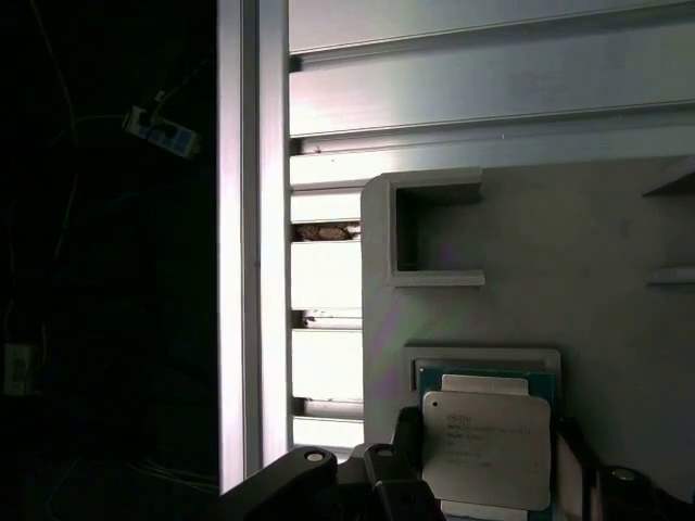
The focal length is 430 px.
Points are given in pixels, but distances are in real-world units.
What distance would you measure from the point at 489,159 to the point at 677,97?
0.230ft

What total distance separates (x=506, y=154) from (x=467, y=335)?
75 mm

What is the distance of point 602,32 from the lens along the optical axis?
6.55 inches

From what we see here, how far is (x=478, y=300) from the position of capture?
6.67 inches

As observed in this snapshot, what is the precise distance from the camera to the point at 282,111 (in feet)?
0.645

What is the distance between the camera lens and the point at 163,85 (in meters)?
1.075

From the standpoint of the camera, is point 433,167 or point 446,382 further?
point 433,167

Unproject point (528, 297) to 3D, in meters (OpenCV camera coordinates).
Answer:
(0.070, 0.011, 0.165)

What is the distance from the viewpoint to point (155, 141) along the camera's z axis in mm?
1077

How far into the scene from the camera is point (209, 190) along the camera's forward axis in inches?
41.14

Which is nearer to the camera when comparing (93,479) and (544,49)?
(544,49)

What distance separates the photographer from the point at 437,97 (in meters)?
0.181

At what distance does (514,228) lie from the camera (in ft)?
0.550

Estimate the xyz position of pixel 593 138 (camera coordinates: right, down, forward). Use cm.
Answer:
(9.7, -5.1, 16.6)

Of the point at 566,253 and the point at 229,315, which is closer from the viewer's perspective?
the point at 566,253

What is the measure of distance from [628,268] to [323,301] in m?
0.120

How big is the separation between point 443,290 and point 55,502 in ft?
4.558

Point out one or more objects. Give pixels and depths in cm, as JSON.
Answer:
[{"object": "cpu", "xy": [489, 447], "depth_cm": 14.1}]
